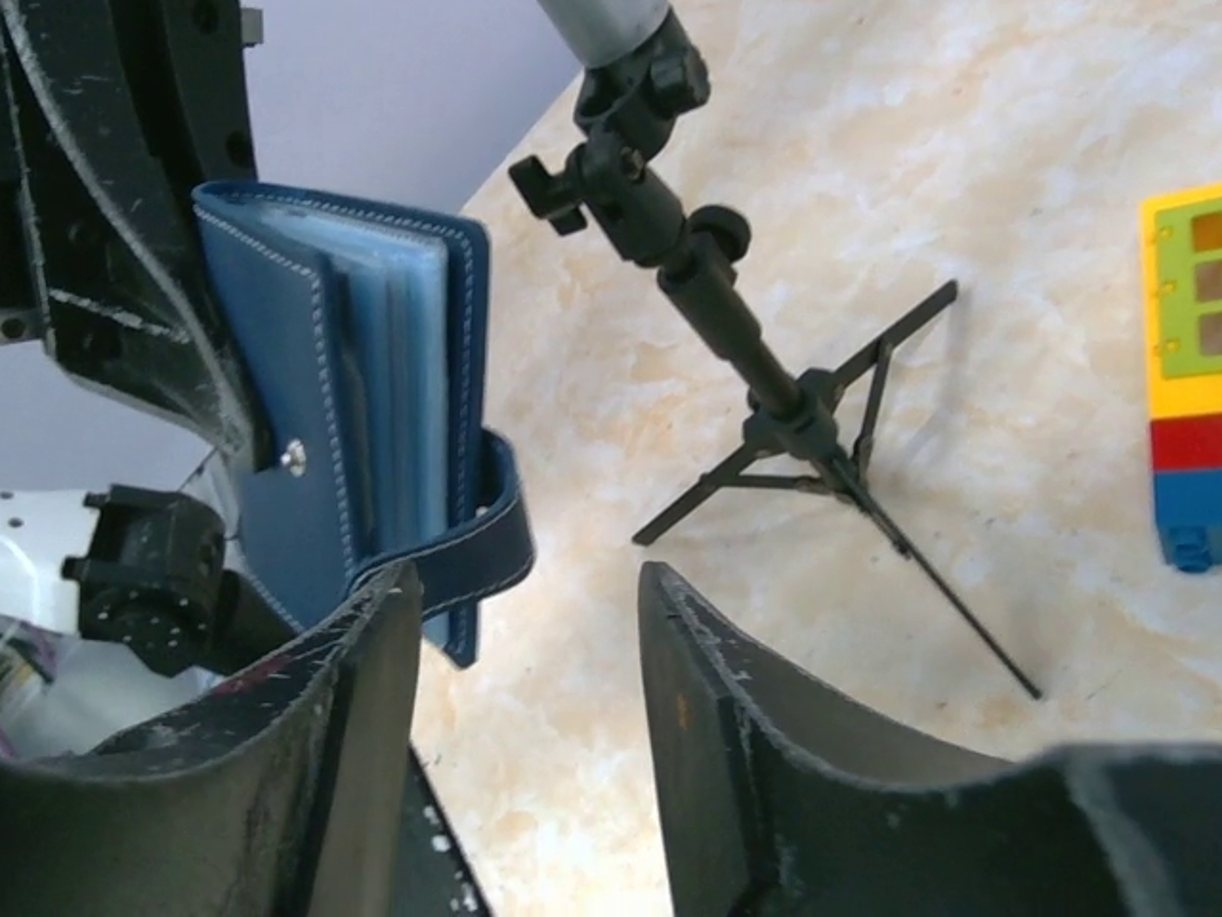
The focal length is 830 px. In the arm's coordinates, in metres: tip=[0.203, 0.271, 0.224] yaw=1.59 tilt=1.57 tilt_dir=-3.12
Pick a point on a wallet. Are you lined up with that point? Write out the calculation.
Wallet: at (346, 276)
Going straight down, the gripper lands at: (896, 846)
Gap right in the picture ≈ -0.008 m
Gap up in the picture ≈ 0.045 m
Picture right, in the arm's axes = (cos(yaw), sin(yaw)) = (cos(1.59), sin(1.59)) = (-0.019, 1.000)
Picture up, in the arm's axes = (-sin(yaw), cos(yaw)) = (-1.000, -0.019)
Move = gap right × picture right + gap up × picture up = -0.008 × (-0.019, 1.000) + 0.045 × (-1.000, -0.019) = (-0.045, -0.009) m
Target = tip + move = (0.203, 0.271) + (-0.045, -0.009) = (0.158, 0.262) m
Length of the move = √((-0.045)² + (-0.009)²) = 0.046 m
Lined up (within 0.02 m)? 0.046 ≥ 0.02, so no
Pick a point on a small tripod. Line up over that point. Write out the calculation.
Small tripod: at (644, 90)
Going straight down, the gripper lands at: (896, 846)
Gap right in the picture ≈ 0.036 m (as if seen from straight overhead; perspective puts the point's pixel left of the landing spot)
Gap up in the picture ≈ 0.149 m
Picture right, in the arm's axes = (cos(yaw), sin(yaw)) = (cos(1.59), sin(1.59)) = (-0.019, 1.000)
Picture up, in the arm's axes = (-sin(yaw), cos(yaw)) = (-1.000, -0.019)
Move = gap right × picture right + gap up × picture up = 0.036 × (-0.019, 1.000) + 0.149 × (-1.000, -0.019) = (-0.150, 0.033) m
Target = tip + move = (0.203, 0.271) + (-0.150, 0.033) = (0.053, 0.304) m
Length of the move = √((-0.150)² + 0.033²) = 0.154 m
Already lined up (within 0.02 m)? 0.154 ≥ 0.02, so no
